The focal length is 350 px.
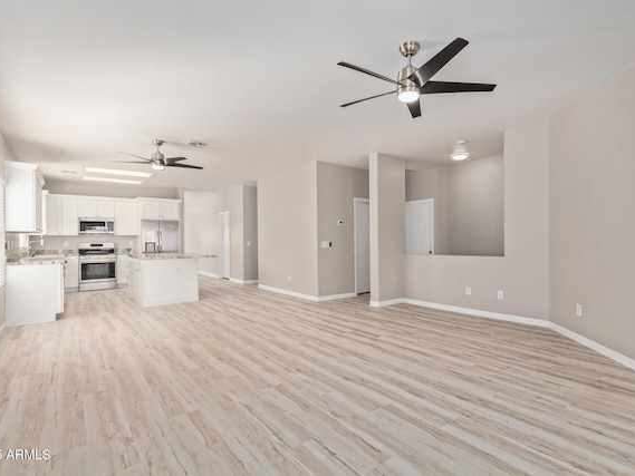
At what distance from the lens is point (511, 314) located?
489 cm

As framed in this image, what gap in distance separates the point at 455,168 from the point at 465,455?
626cm

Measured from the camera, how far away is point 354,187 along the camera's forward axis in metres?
7.30

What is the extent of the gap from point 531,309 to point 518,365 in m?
1.83

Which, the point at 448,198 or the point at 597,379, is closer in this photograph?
the point at 597,379

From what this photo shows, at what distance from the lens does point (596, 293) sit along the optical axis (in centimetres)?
357

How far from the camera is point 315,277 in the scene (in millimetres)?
6707

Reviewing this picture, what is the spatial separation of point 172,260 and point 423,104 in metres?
5.19

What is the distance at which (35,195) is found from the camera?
209 inches

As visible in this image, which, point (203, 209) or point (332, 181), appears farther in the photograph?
point (203, 209)

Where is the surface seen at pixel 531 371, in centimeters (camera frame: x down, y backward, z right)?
(119, -304, 191)

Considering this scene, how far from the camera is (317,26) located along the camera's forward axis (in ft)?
8.03

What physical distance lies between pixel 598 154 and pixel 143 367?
502cm

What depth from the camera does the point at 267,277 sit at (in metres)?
8.13

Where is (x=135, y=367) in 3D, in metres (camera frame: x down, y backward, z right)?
(1.23, -3.36, -1.72)

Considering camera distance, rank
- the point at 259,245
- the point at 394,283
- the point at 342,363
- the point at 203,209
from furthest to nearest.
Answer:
the point at 203,209, the point at 259,245, the point at 394,283, the point at 342,363

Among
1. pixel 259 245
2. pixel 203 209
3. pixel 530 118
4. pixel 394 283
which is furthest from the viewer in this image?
pixel 203 209

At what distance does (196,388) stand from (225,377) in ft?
0.93

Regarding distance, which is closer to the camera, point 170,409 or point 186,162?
point 170,409

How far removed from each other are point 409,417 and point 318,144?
4170 millimetres

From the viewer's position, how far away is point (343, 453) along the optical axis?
6.40 feet

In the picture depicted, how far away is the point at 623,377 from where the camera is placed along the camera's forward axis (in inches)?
114

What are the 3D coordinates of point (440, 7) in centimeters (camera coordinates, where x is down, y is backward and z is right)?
(-149, -222, 79)
